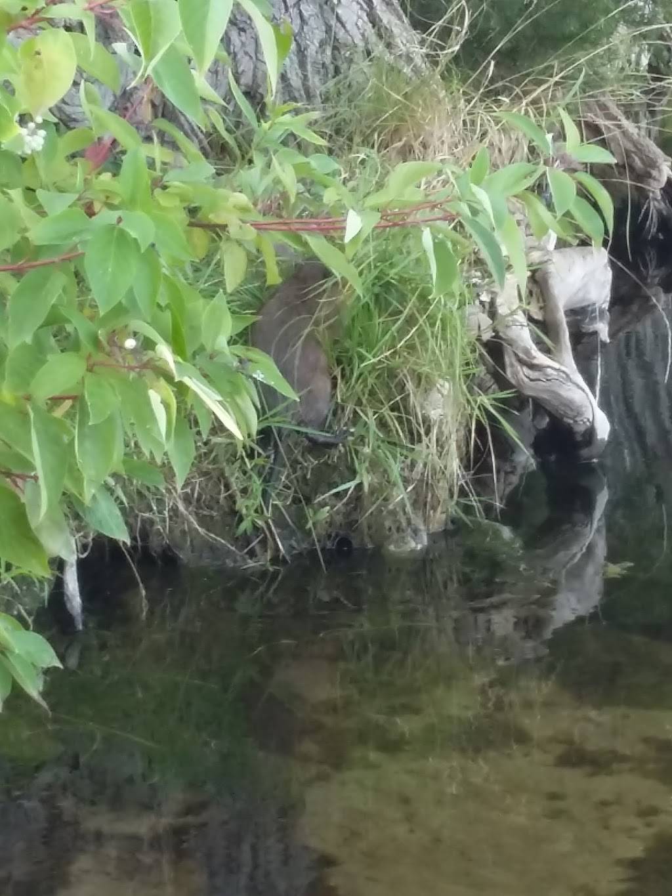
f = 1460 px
1. What's your best estimate of how long the green leaf at pixel 48,458 is? Round it.
0.1 m
2. Tell me which of the green leaf at pixel 48,458 and the weathered driftwood at pixel 556,366 is more distant from the lens.
the weathered driftwood
3. How long would a straight line from the dark brown animal at pixel 301,346 to the green leaf at pixel 48,458 be? Round it.
1.1 m
4. the depth at the dark brown animal at pixel 301,346? Round it.
2.4 m
